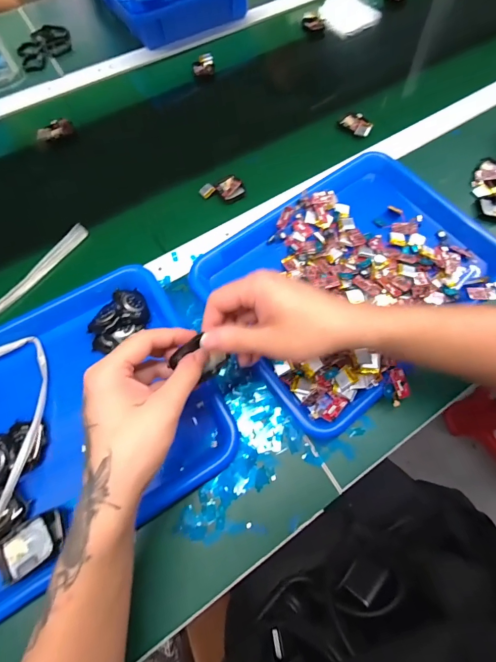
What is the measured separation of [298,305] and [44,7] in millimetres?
1254

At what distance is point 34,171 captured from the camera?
0.997 m

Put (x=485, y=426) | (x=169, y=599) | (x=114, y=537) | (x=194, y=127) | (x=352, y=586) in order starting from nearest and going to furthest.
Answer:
(x=114, y=537)
(x=169, y=599)
(x=352, y=586)
(x=194, y=127)
(x=485, y=426)

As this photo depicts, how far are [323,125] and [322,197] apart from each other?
0.169m

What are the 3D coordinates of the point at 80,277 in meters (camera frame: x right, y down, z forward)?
(-0.223, -0.076, 0.473)

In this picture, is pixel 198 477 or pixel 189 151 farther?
pixel 189 151

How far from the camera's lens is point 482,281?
0.379 metres

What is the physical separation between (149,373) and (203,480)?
12.6 cm

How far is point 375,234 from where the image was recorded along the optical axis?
1.429ft

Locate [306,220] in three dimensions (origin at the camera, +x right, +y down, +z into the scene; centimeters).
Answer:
(7.9, -15.1, 44.8)

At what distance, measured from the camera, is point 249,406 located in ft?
1.249

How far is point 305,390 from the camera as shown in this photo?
0.362 m

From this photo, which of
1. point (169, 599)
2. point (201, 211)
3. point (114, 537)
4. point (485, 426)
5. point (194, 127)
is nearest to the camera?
point (114, 537)

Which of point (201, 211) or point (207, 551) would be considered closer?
point (207, 551)

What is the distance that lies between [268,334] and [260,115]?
1260 mm

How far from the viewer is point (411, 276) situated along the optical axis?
39.1 cm

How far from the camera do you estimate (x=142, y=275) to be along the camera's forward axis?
1.320 feet

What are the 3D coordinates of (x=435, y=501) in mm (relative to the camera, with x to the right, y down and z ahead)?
(265, 235, 496)

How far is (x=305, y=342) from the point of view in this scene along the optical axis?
26.8 cm

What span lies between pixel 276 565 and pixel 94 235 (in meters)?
0.460

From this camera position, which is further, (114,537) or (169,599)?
(169,599)

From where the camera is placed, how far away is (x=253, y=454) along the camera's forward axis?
367 mm

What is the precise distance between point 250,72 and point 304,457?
124.5 cm
